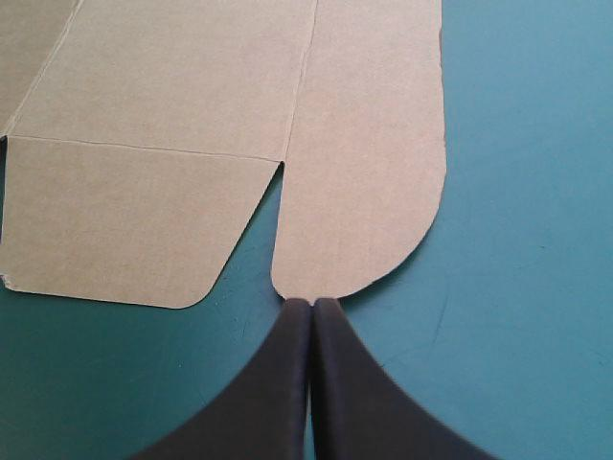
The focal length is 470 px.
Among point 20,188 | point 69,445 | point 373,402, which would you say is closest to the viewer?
point 373,402

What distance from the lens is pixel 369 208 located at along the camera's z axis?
0.868 feet

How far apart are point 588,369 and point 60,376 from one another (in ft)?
0.817

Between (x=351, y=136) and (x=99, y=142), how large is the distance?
156 millimetres

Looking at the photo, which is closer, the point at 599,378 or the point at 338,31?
the point at 599,378

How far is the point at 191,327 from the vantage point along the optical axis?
0.779ft

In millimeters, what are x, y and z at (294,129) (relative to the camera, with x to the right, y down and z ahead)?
(-7, -48, 293)

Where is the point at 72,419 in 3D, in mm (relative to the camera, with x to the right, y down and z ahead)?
(-107, 97, 219)

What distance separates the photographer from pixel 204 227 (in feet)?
0.862

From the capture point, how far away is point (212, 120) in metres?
0.299

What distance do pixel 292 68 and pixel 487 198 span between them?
15.0 centimetres

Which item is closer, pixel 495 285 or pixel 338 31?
pixel 495 285

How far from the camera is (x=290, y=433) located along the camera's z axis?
0.212 ft

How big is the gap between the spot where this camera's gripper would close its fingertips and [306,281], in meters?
0.123

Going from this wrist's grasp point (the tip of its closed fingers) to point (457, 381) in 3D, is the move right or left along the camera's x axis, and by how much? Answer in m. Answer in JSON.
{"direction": "right", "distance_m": 0.069}

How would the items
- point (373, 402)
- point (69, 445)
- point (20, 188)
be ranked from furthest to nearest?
point (20, 188)
point (69, 445)
point (373, 402)

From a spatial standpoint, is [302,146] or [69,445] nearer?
[69,445]

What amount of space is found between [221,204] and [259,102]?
0.077 metres

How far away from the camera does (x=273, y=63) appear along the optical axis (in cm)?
32.0

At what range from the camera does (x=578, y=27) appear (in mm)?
326

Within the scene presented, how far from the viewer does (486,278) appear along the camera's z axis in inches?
9.63

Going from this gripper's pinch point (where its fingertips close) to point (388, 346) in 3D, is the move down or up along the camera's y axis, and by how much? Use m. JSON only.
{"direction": "down", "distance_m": 0.035}

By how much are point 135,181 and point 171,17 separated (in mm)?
140

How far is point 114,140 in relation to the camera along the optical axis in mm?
294

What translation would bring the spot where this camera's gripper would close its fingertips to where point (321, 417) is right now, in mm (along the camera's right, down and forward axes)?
(1, 4, -40)

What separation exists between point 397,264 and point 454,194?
56 millimetres

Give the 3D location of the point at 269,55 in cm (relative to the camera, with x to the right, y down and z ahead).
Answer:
(-2.5, -10.4, 32.5)
